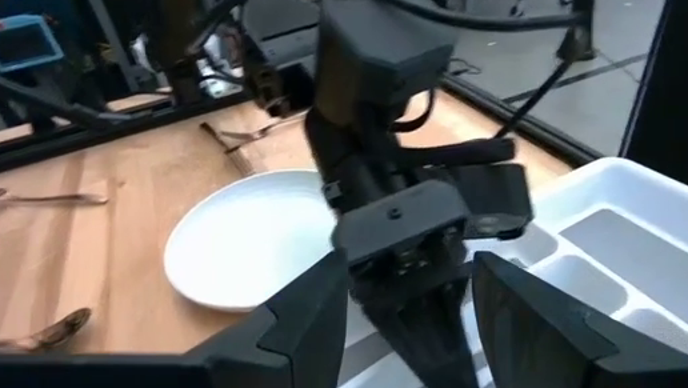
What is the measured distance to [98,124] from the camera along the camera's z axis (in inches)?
27.15

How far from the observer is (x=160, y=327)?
38.0cm

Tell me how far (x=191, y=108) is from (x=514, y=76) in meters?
2.433

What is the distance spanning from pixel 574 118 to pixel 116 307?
2.305m

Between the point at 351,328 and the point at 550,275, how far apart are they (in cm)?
15.5

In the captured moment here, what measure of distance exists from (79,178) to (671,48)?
61.24 inches

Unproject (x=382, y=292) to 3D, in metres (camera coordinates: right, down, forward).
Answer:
(0.018, 0.045, 0.196)

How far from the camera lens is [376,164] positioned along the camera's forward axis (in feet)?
0.797

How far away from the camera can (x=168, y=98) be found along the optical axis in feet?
2.490

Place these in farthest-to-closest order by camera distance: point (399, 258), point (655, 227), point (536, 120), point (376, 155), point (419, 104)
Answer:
1. point (419, 104)
2. point (536, 120)
3. point (655, 227)
4. point (376, 155)
5. point (399, 258)

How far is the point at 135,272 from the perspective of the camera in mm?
443

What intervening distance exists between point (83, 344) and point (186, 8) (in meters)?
0.416

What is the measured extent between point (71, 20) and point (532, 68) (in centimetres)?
271.5

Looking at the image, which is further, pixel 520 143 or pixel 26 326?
pixel 520 143

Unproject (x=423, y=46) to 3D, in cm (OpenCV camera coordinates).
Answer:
(3.7, -6.9, 19.9)

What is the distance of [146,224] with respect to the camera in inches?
19.89

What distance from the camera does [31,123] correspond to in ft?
2.397

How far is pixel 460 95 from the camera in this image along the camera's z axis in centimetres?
63.4

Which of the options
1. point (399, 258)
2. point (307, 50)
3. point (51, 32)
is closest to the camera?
point (399, 258)

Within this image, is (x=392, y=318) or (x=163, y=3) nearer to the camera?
(x=392, y=318)

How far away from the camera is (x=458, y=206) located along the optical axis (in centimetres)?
16.6

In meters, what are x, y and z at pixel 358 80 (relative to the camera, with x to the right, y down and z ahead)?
(0.007, -0.054, 0.205)
